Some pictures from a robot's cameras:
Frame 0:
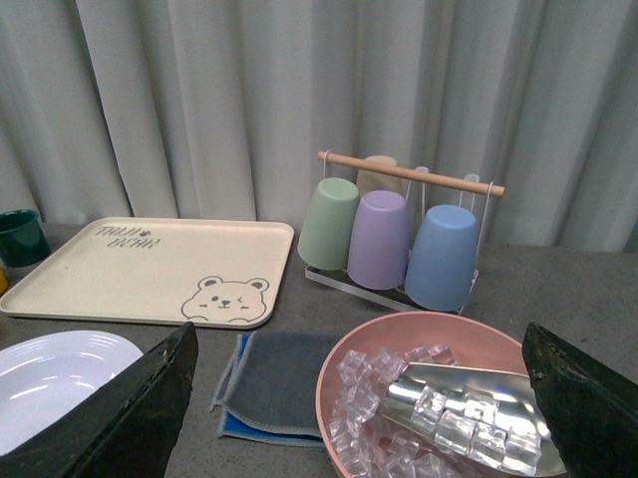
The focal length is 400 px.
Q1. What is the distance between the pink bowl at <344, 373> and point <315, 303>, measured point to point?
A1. Best guess: 207 mm.

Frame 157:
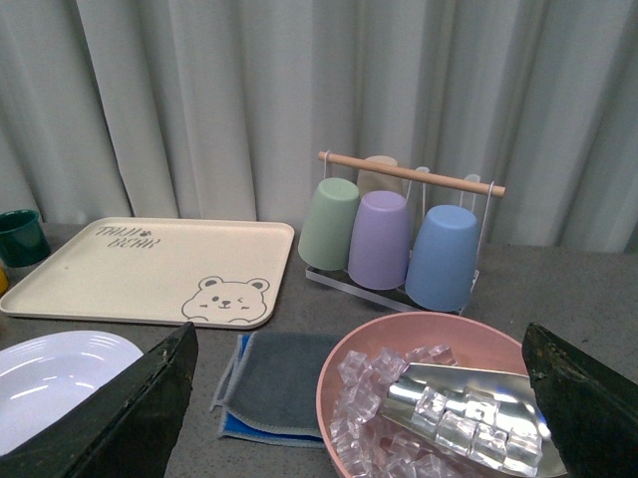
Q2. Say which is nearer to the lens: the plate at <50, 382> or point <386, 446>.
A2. Point <386, 446>, I think.

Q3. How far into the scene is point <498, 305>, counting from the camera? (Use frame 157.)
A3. 552 mm.

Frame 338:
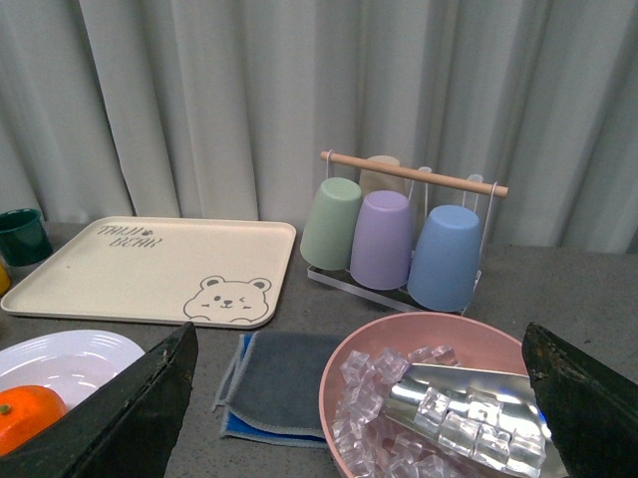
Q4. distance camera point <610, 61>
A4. 537 mm.

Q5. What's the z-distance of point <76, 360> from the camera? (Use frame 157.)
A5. Looks like 436 mm.

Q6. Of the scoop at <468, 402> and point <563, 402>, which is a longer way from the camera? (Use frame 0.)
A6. Looks like the scoop at <468, 402>.

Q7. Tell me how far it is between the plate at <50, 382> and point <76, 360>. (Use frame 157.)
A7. I'd say 32 mm.

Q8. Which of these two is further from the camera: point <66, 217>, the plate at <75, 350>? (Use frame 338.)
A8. Point <66, 217> is the farther one.

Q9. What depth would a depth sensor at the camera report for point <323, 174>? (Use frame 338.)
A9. Approximately 645 mm.

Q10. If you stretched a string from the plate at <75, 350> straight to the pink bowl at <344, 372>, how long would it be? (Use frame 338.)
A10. My estimate is 311 mm.

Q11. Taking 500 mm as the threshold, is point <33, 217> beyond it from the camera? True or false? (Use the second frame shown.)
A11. true

